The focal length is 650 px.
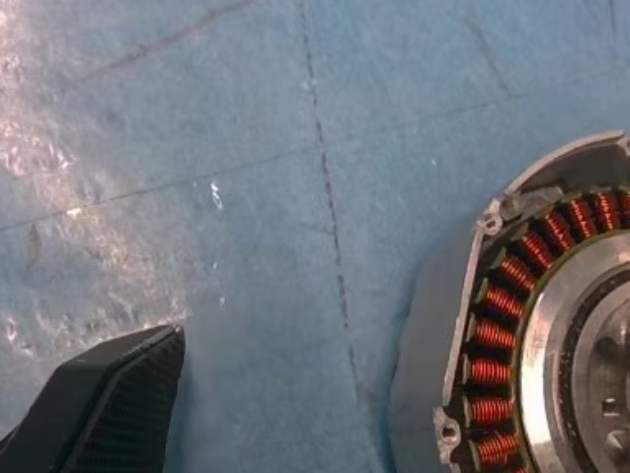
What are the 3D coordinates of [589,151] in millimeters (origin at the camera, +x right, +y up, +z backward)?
(49, 15, -115)

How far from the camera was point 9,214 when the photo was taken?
4.49 inches

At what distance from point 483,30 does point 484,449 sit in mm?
102

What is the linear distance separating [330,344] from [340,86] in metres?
0.056

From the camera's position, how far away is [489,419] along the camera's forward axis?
0.341ft

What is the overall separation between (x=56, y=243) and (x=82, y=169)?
0.048 ft

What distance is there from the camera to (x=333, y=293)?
0.125 metres

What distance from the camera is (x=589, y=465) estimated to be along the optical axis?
0.101m

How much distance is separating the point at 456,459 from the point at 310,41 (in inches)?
3.57

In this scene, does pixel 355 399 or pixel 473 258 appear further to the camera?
pixel 355 399

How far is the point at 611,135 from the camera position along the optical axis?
0.113 m

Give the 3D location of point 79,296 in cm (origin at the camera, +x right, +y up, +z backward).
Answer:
(-4.0, -1.0, -11.2)

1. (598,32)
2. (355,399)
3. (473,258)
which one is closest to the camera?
(473,258)

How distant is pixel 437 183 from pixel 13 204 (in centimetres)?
8.4

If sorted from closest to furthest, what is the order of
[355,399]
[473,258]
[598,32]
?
[473,258] → [355,399] → [598,32]

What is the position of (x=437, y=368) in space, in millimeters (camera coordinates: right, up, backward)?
(18, -20, -97)

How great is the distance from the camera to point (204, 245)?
12.1 centimetres

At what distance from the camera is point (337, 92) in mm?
141

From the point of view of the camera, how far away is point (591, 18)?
0.170 m

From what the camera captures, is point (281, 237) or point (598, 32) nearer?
point (281, 237)

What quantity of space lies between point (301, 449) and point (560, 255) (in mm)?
57

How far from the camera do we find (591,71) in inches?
6.51
